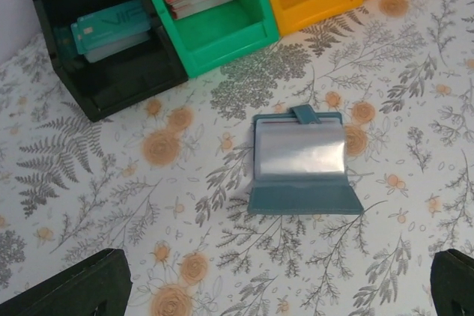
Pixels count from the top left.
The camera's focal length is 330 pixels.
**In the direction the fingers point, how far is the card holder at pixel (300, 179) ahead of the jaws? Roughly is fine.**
Approximately 232 millimetres

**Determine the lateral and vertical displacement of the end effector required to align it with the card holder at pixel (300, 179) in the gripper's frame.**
Right: 23 millimetres and down: 104 millimetres

